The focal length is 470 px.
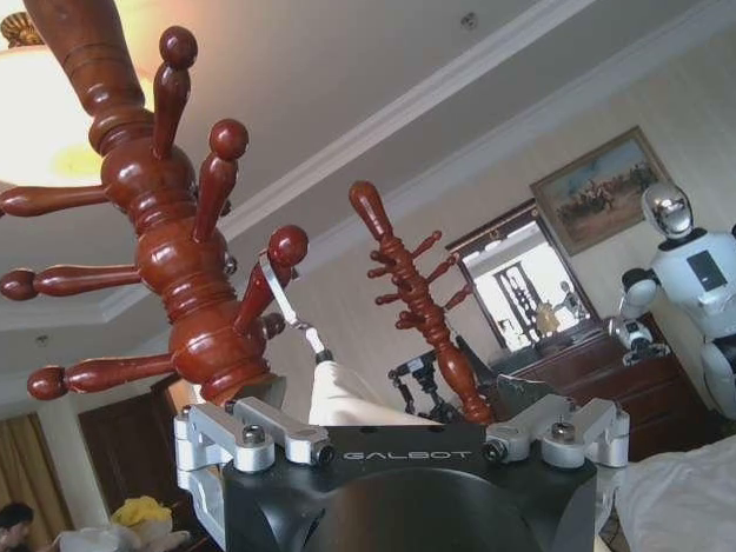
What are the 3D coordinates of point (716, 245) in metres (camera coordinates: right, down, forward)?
(1.270, -0.111, 1.677)

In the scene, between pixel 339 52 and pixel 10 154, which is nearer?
pixel 10 154

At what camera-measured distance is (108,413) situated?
410.4 centimetres

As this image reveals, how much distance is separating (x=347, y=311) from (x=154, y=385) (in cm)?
216.8

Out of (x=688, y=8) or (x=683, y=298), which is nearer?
(x=683, y=298)

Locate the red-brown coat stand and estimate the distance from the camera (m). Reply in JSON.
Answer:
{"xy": [179, 261], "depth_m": 0.425}

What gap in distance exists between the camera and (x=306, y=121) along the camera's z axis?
8.277 ft

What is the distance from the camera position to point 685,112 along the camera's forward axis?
3.11 m

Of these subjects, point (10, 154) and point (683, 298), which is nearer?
point (10, 154)

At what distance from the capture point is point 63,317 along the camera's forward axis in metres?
3.23

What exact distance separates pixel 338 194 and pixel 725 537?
2.74m

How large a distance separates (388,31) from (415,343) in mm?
2304

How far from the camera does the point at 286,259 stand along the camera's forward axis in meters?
0.35

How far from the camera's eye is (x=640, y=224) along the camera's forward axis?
3.17 metres

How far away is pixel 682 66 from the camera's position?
3125mm

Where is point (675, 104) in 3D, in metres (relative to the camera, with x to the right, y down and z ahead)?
(2.087, -1.168, 3.134)

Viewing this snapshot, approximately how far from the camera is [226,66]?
1.91 meters

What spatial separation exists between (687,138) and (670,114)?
196 mm
